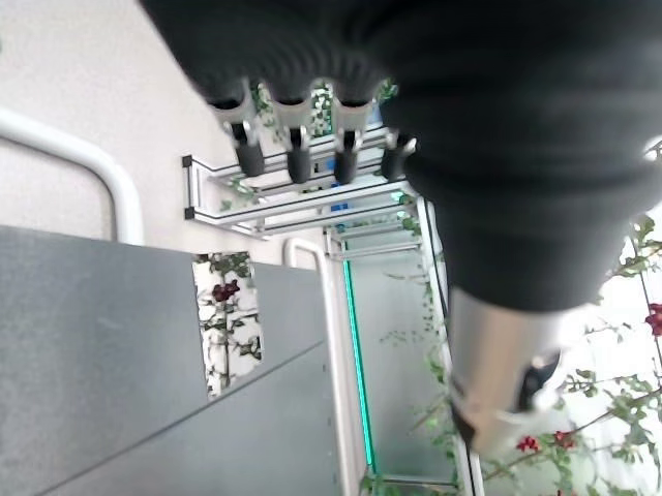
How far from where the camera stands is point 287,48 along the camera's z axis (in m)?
0.074

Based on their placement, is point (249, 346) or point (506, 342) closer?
point (506, 342)

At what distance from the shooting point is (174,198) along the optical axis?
2.934 feet

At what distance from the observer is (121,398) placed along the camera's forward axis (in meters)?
0.214

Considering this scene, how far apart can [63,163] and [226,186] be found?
51.7cm

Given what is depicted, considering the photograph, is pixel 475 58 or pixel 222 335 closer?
pixel 475 58

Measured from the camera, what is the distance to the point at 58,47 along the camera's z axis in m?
0.660

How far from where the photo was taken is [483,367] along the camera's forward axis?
8.0 centimetres

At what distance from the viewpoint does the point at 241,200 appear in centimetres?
119.0

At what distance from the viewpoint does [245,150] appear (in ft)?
0.487

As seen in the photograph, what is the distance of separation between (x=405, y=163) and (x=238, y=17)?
0.047m

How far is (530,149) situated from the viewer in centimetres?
5.3

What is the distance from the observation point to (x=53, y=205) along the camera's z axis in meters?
0.596

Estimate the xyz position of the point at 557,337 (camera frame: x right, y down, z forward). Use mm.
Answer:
(47, 15, 70)

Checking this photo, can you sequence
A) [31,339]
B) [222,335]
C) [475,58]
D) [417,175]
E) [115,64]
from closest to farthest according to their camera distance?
[475,58] → [417,175] → [31,339] → [222,335] → [115,64]

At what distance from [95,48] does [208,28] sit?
960 millimetres

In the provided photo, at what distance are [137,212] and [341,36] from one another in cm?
79.7

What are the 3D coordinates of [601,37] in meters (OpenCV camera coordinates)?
(0.035, -0.030, 0.043)

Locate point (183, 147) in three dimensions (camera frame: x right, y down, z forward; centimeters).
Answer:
(-46.1, -35.4, 97.0)

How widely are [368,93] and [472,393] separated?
0.311ft

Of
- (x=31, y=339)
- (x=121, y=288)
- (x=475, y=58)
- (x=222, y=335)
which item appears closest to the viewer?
(x=475, y=58)

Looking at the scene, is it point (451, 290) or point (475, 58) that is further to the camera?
point (451, 290)
